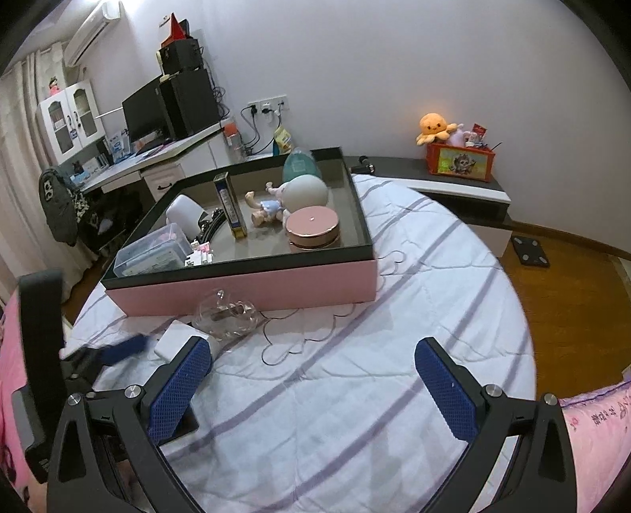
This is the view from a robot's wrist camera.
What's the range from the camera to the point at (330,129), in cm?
121.6 centimetres
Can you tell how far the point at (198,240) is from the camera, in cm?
29.2 centimetres
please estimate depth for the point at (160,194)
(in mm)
1083 millimetres
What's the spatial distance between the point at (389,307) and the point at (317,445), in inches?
4.7 inches
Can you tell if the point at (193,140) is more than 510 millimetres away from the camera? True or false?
true
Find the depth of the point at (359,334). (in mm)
177 millimetres
